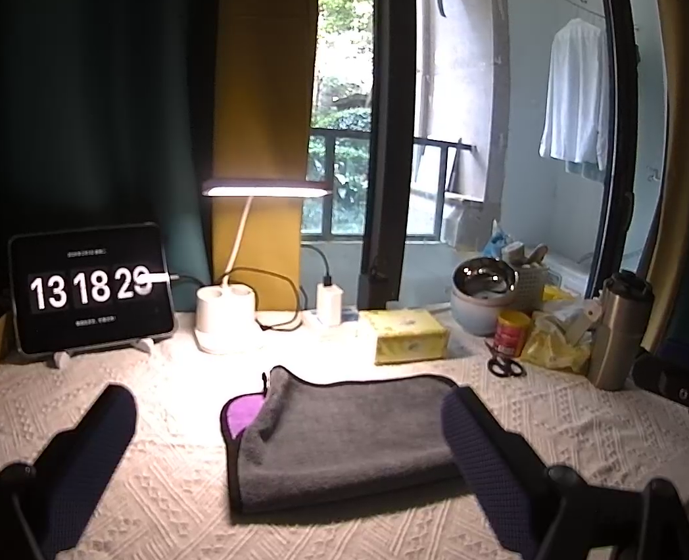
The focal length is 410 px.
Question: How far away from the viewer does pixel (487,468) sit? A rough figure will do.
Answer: 88 mm

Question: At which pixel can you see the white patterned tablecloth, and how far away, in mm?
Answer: (183,540), 262 mm

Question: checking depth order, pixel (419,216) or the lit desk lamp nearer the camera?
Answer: the lit desk lamp

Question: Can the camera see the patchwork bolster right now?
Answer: no

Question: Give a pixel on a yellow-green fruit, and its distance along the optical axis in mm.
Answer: can't see any yellow-green fruit

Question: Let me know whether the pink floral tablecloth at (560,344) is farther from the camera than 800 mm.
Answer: not in frame

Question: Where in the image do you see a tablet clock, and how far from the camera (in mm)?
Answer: (91,290), 511 mm

